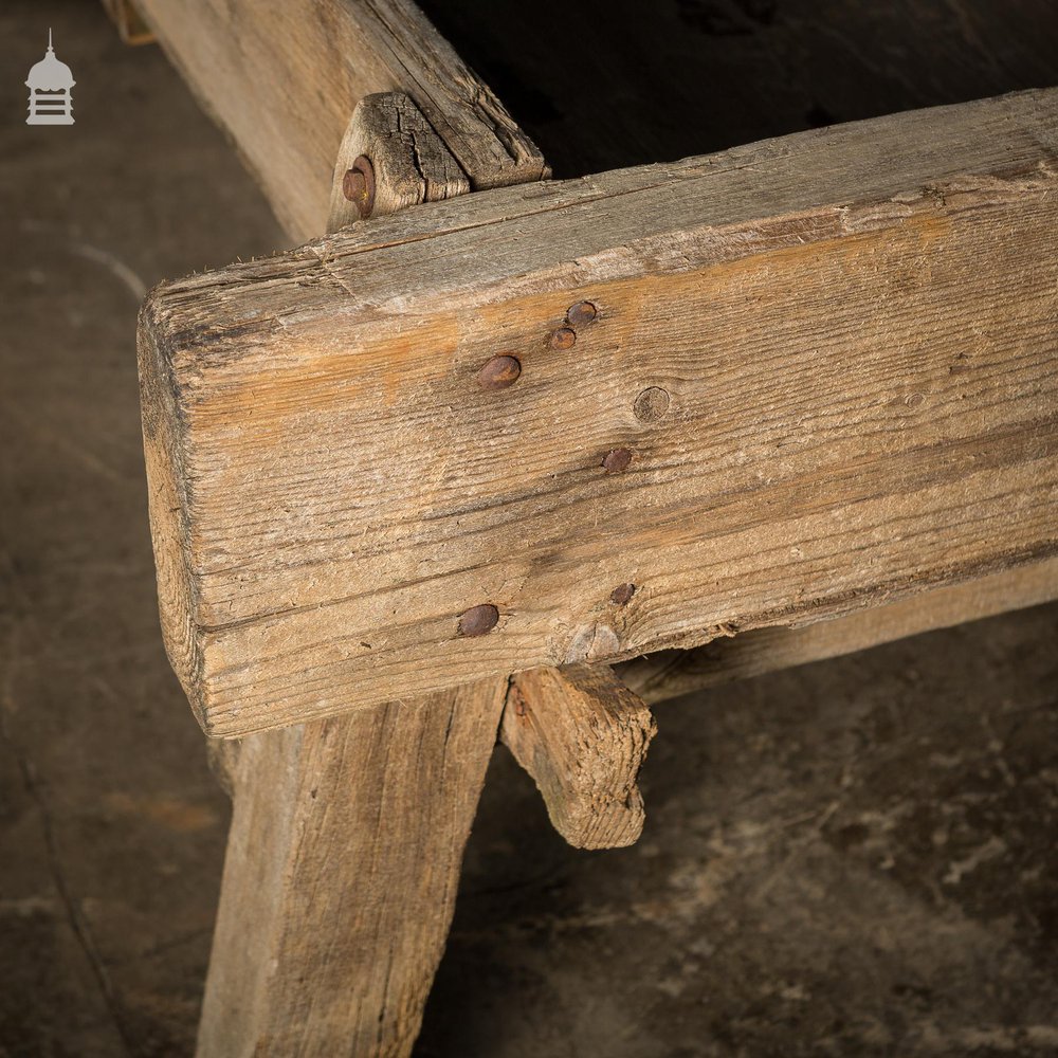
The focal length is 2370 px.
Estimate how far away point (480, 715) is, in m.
0.853
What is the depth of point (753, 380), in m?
0.710
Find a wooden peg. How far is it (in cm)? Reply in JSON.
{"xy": [581, 749], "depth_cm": 78.8}
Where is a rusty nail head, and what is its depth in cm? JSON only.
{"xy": [360, 185], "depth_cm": 73.1}
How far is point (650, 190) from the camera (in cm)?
69.9
